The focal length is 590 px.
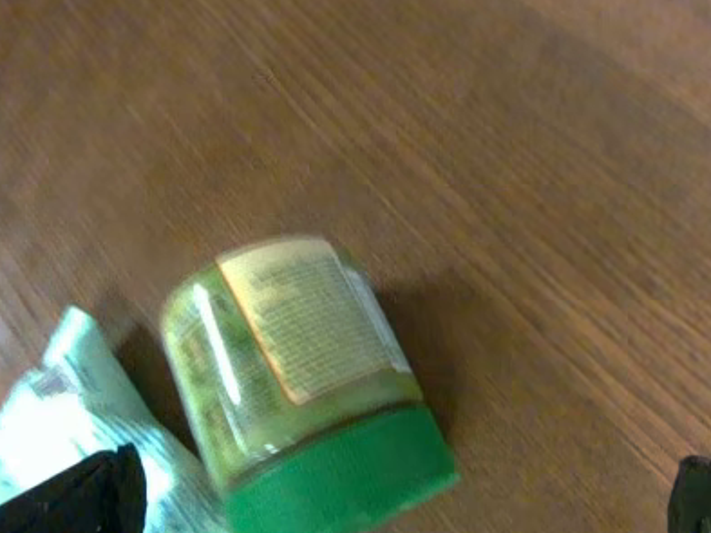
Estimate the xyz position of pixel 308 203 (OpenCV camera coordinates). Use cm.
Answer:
(-1.9, -2.6, 24.9)

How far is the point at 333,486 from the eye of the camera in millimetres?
143

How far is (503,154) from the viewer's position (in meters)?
0.230

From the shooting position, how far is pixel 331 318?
16.5 cm

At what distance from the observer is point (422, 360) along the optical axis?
21.3 cm

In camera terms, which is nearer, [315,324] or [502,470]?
[315,324]

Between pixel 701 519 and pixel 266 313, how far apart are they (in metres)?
0.115

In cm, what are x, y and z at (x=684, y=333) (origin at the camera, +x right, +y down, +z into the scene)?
(11.1, 2.3, 19.0)

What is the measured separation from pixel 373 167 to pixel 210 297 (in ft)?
0.342

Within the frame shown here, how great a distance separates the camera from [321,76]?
0.269m

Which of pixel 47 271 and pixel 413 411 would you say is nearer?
pixel 413 411

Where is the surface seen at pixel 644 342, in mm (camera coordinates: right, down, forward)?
(98, 26, 193)

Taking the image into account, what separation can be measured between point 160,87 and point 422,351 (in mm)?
187

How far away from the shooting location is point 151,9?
0.315m

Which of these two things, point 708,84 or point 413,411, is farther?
point 708,84

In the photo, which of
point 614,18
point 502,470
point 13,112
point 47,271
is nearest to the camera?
point 502,470

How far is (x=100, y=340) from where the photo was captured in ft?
0.789

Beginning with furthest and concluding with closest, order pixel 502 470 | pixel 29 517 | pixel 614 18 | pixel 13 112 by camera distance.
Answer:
pixel 13 112 → pixel 614 18 → pixel 502 470 → pixel 29 517

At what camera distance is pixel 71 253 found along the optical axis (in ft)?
0.906

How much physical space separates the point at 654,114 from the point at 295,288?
0.505ft

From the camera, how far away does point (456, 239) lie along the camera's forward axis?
0.736 ft

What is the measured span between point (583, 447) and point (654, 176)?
102mm

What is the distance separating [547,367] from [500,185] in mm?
73
